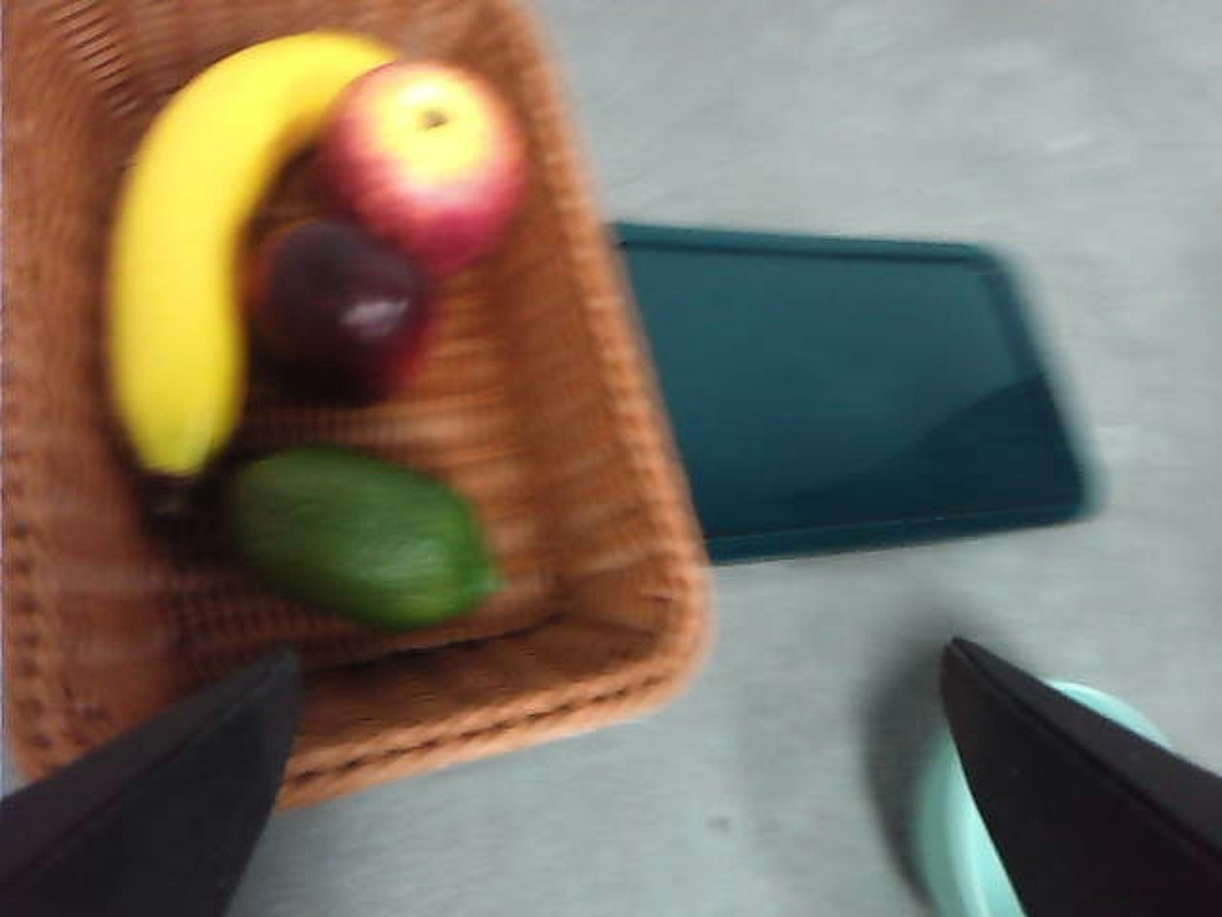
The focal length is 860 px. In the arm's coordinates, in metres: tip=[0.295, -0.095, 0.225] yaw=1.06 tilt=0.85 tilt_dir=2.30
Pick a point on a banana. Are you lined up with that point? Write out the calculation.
Banana: at (218, 144)
Spot straight below the gripper: (460, 765)
Error right in the picture ≈ -0.095 m
Error up in the picture ≈ 0.192 m
Picture right, in the arm's axes = (cos(yaw), sin(yaw)) = (cos(1.06), sin(1.06)) = (0.489, 0.872)
Picture up, in the arm's axes = (-sin(yaw), cos(yaw)) = (-0.872, 0.489)
Move = error right × picture right + error up × picture up = -0.095 × (0.489, 0.872) + 0.192 × (-0.872, 0.489) = (-0.214, 0.011) m
Goal = tip + move = (0.295, -0.095) + (-0.214, 0.011) = (0.081, -0.084) m
Distance to move = √((-0.214)² + 0.011²) = 0.214 m
Lined up (within 0.02 m)? 0.214 ≥ 0.02, so no
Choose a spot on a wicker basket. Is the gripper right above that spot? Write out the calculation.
Wicker basket: at (531, 411)
Spot straight below the gripper: (460, 765)
Error right in the picture ≈ 0.023 m
Error up in the picture ≈ 0.132 m
Picture right, in the arm's axes = (cos(yaw), sin(yaw)) = (cos(1.06), sin(1.06)) = (0.489, 0.872)
Picture up, in the arm's axes = (-sin(yaw), cos(yaw)) = (-0.872, 0.489)
Move = error right × picture right + error up × picture up = 0.023 × (0.489, 0.872) + 0.132 × (-0.872, 0.489) = (-0.104, 0.085) m
Goal = tip + move = (0.295, -0.095) + (-0.104, 0.085) = (0.191, -0.010) m
Distance to move = √((-0.104)² + 0.085²) = 0.134 m
Lined up (within 0.02 m)? 0.134 ≥ 0.02, so no
